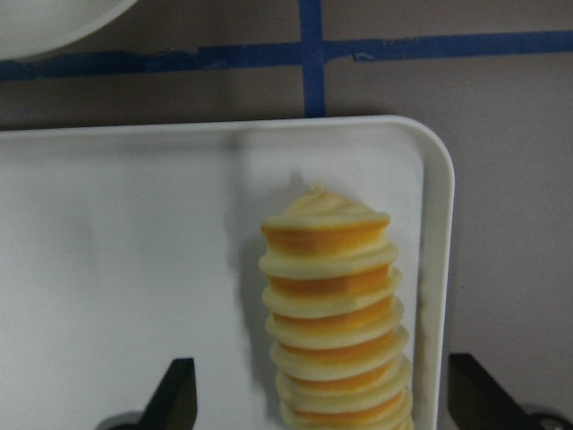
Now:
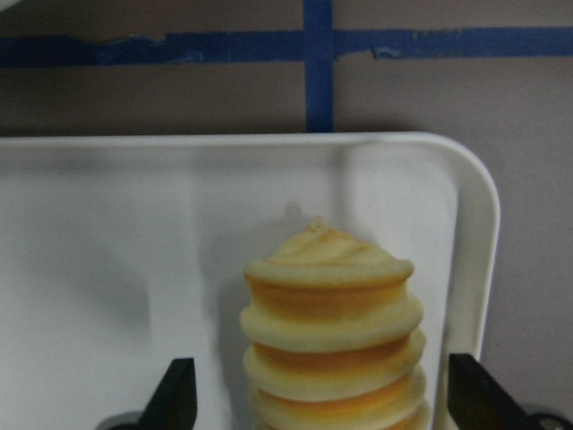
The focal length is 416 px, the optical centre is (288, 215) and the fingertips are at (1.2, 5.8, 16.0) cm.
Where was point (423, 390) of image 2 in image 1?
[401, 316]
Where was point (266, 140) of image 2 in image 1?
[275, 124]
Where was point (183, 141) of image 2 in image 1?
[214, 126]
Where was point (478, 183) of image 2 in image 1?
[437, 154]
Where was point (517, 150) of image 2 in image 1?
[467, 129]
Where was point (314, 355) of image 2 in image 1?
[316, 281]
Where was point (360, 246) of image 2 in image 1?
[348, 203]
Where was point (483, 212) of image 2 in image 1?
[442, 178]
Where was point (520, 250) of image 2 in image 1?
[475, 208]
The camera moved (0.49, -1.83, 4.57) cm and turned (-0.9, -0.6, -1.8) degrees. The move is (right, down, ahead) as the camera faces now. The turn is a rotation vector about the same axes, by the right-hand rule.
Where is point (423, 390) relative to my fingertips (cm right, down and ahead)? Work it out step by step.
Match in image 1: (401, 316)
Lens distortion: small
Corrected for the turn = (401, 316) rotated by (0.9, 0.6, 1.8) degrees = (402, 313)
Shift in y = 313 - 390 = -77 px
Pixels from centre = 313 - 215 = 98 px
Depth = (focal length * move down - pixels from centre * move ahead) / shift = (416 * (-1.83) - 98 * 4.57) / (-77) = (-761.28 - 447.86) / (-77) = -1209.14 / (-77) = 15.7 cm
Right of the camera = (x - centre x) * depth / focal length = (423 - 288) * 15.7 / 416 = 5.1 cm
Down from the camera = (y - centre y) * depth / focal length = (390 - 215) * 15.7 / 416 = 6.6 cm
Offset = (right, down, depth) - fingertips = (5.1, 6.6, 15.7) - (1.2, 5.8, 16.0) = (3.9, 0.8, -0.3) cm
Between the fingers? maybe
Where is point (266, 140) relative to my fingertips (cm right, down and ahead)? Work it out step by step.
Match in image 1: (275, 124)
Lens distortion: small
Corrected for the turn = (275, 124) rotated by (0.9, 0.6, 1.8) degrees = (282, 117)
Shift in y = 117 - 140 = -23 px
Pixels from centre = 117 - 215 = -98 px
Depth = (focal length * move down - pixels from centre * move ahead) / shift = (416 * (-1.83) - (-98) * 4.57) / (-23) = (-761.28 - (-447.86)) / (-23) = -313.42 / (-23) = 13.6 cm
Right of the camera = (x - centre x) * depth / focal length = (266 - 288) * 13.6 / 416 = -0.7 cm
Down from the camera = (y - centre y) * depth / focal length = (140 - 215) * 13.6 / 416 = -2.5 cm
Offset = (right, down, depth) - fingertips = (-0.7, -2.5, 13.6) - (1.2, 5.8, 16.0) = (-1.9, -8.3, -2.4) cm
Between the fingers? no
